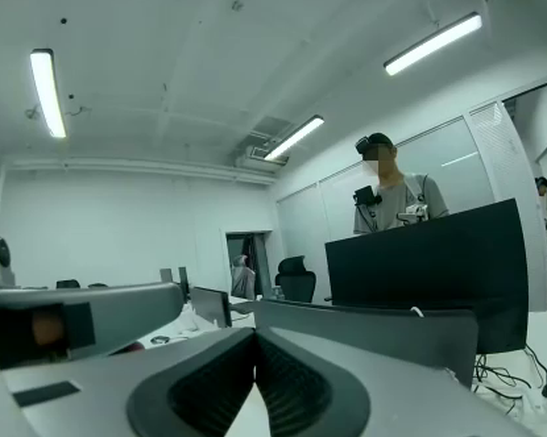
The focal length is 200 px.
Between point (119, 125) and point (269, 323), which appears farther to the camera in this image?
point (119, 125)

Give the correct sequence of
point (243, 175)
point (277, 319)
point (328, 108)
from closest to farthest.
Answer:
point (277, 319)
point (328, 108)
point (243, 175)

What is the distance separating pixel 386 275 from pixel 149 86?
3.040 m

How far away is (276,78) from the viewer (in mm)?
2552

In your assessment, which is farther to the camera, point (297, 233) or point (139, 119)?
point (297, 233)

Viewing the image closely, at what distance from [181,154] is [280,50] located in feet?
7.849

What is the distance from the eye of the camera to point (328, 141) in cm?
319.8

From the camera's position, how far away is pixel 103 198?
2486mm

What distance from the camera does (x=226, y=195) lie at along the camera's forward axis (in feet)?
12.651

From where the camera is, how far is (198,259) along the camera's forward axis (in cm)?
320.5

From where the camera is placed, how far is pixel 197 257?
10.506 ft

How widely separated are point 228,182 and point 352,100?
2679 mm

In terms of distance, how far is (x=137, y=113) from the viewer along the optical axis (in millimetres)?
2373

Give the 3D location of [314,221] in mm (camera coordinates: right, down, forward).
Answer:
(716, 54, 3453)

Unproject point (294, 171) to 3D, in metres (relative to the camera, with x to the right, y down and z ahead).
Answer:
(0.413, -0.913, 3.835)

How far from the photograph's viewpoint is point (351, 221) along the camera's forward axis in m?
2.903

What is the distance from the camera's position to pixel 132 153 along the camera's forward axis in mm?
2859

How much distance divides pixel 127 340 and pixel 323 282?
3.483 meters

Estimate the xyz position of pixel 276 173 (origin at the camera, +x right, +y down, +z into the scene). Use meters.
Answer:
(0.061, -0.985, 4.258)

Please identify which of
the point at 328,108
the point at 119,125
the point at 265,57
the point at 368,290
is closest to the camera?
the point at 368,290

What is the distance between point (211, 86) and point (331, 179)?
2.279 meters

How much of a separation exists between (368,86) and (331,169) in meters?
1.404
